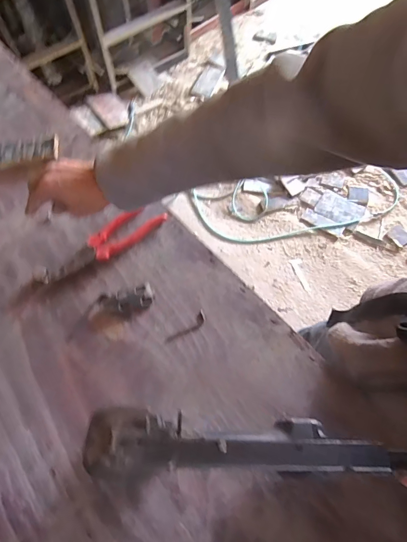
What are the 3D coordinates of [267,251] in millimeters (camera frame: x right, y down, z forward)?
(273, -86, 1562)

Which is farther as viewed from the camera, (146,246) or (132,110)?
(132,110)

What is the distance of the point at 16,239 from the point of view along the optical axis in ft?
1.890

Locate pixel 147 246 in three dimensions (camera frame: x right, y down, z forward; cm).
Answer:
(-8.8, -3.8, 57.2)

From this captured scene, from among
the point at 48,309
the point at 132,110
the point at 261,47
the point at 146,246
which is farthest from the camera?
the point at 261,47

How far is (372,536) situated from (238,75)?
2146mm

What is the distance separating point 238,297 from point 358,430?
0.224m

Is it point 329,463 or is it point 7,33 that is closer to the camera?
point 329,463

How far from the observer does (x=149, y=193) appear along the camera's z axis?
451mm

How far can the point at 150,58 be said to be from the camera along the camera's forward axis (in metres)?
2.142

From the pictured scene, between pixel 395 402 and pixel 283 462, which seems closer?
pixel 283 462

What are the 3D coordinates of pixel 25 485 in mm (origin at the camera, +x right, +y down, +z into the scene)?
(-211, 255, 433)

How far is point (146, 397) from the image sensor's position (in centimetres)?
47.1

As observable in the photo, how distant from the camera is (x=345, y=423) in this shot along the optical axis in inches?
17.70

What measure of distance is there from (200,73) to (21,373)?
2054mm

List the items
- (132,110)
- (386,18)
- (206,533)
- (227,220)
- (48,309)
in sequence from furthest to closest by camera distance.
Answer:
1. (132,110)
2. (227,220)
3. (48,309)
4. (206,533)
5. (386,18)

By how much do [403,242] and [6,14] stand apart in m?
2.038

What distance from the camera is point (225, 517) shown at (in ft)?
1.387

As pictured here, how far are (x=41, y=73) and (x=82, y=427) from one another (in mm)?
1888

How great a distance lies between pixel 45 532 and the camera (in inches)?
16.32

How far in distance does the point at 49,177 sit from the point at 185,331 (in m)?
0.272

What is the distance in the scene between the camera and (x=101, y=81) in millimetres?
1919

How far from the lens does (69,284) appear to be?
0.531 m
